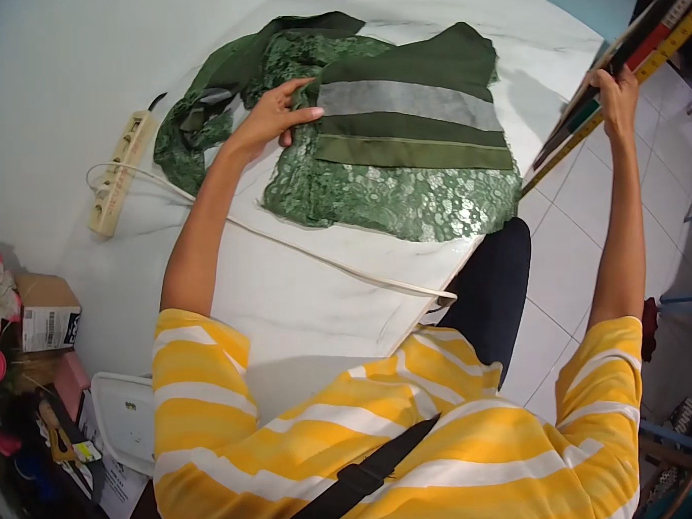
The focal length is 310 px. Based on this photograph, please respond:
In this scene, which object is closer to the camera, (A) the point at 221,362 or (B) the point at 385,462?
(B) the point at 385,462

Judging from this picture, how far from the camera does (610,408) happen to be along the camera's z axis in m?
0.176

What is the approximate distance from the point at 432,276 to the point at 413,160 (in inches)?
5.86

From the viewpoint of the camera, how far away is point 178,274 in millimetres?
342

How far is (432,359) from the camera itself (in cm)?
40.4

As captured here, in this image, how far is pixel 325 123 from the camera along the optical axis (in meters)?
0.390

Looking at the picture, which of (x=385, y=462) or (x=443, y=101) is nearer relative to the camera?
(x=385, y=462)

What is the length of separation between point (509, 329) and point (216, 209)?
562 millimetres

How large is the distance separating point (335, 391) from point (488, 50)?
50.6 cm

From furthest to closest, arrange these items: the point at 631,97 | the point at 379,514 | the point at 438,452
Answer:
the point at 631,97
the point at 438,452
the point at 379,514

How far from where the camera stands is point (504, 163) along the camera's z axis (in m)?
0.360

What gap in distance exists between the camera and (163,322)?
31.1cm

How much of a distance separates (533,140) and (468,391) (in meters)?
0.365

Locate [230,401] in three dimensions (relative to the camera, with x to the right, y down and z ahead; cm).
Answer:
(-11.7, 13.9, 26.9)

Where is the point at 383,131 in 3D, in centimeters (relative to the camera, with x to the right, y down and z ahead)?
(4.3, -15.8, 36.1)

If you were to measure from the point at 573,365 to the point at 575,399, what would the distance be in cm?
6.8

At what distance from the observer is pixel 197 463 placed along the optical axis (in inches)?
6.88

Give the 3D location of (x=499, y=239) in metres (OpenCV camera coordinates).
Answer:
(0.343, -0.044, 0.638)

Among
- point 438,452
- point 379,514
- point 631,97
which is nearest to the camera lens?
point 379,514

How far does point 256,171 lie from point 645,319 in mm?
1498

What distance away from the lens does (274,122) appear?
353 mm

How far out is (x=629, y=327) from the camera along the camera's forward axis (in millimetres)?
229

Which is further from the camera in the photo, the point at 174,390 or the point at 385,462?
the point at 174,390
